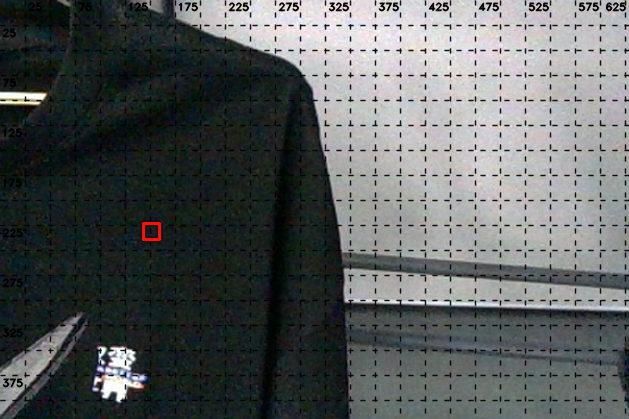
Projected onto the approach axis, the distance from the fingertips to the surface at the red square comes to 8 inches.
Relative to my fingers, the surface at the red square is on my left.
